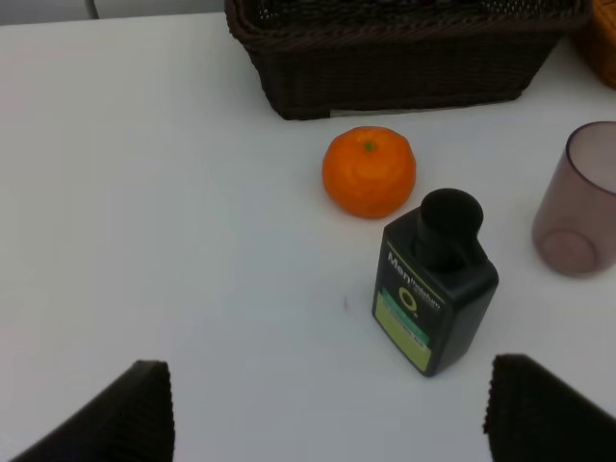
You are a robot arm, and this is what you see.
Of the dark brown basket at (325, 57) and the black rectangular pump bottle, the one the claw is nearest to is the black rectangular pump bottle.
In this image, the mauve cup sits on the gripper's right.
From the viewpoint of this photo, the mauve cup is 39.1 cm away.
